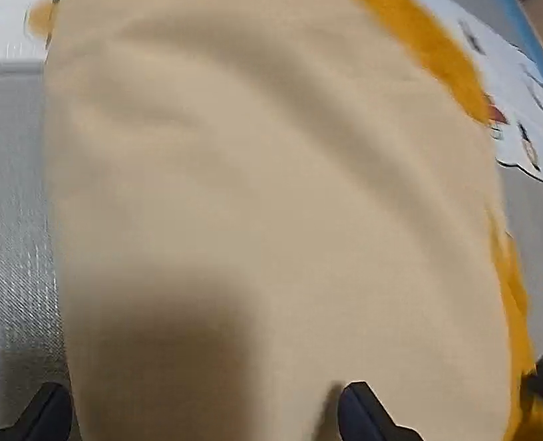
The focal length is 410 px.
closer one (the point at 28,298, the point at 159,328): point at 159,328
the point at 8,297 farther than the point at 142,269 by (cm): 3.1
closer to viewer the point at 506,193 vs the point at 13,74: point at 13,74
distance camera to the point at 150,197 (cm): 11.9
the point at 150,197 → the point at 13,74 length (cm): 13.8
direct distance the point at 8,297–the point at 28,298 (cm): 0.9
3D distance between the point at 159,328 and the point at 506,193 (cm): 45.1
